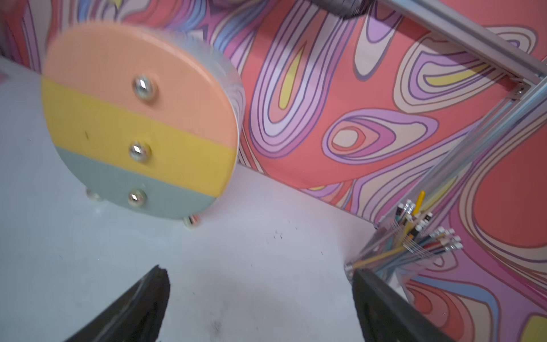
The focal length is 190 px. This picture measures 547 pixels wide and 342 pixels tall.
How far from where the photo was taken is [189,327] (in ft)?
0.787

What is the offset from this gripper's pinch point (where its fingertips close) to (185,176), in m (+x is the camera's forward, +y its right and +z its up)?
(0.169, -0.110, 0.043)

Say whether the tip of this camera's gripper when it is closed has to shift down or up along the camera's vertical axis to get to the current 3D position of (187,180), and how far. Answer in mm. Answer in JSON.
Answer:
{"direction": "up", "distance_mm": 37}

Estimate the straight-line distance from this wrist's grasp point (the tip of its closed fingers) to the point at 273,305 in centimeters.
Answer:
25.0

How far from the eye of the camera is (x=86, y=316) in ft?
0.695

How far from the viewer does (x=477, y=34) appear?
0.383 metres

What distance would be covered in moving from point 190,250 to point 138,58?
256mm

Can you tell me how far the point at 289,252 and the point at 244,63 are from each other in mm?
427

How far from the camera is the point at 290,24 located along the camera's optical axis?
1.432ft

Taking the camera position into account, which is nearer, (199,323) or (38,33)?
(199,323)

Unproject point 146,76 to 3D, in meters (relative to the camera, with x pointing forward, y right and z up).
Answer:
(0.200, -0.123, 0.092)

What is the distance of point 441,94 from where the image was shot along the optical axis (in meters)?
0.462

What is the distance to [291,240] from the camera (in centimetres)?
41.3

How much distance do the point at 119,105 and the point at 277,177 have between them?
444 mm

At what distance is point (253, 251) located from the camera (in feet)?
1.170

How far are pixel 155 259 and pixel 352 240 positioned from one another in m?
0.440

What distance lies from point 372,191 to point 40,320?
0.698 meters

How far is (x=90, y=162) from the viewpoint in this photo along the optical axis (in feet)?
0.854

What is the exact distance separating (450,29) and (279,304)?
591 millimetres

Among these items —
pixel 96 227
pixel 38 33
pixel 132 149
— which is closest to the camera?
pixel 132 149

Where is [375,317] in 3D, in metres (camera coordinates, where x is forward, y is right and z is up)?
(0.084, 0.049, -0.061)

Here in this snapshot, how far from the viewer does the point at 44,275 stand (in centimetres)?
22.3

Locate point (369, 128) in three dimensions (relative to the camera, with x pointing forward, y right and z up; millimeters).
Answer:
(513, 283, 105)

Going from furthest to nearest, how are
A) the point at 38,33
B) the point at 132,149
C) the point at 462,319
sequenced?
the point at 38,33 → the point at 462,319 → the point at 132,149

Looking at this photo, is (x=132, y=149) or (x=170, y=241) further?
(x=170, y=241)

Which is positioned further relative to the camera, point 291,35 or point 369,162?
point 369,162

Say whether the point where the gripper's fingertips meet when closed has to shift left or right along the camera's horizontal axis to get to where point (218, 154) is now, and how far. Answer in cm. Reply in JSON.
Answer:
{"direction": "left", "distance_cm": 6.1}
